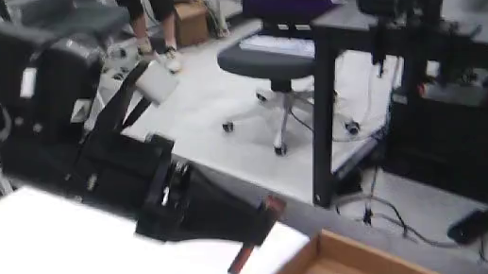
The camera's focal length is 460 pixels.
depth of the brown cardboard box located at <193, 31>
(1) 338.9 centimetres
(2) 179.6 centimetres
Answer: (1) 338.9 centimetres
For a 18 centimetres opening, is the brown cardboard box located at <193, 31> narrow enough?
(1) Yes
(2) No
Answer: (2) No
